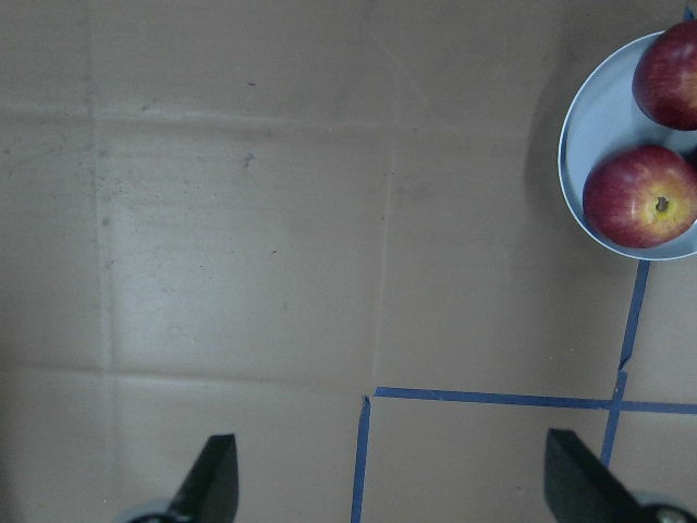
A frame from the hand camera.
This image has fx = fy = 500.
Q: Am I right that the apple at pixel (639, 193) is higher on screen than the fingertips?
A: Yep.
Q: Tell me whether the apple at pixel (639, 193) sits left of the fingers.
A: nope
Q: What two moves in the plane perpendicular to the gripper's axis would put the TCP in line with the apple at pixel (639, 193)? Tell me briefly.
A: The gripper should go 7.7in right and 3.5in up.
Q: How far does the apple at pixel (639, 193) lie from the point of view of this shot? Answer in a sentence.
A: The apple at pixel (639, 193) appears at a camera distance of 14.3in.
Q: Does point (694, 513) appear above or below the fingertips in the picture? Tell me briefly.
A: Point (694, 513) appears below the fingertips in the picture.
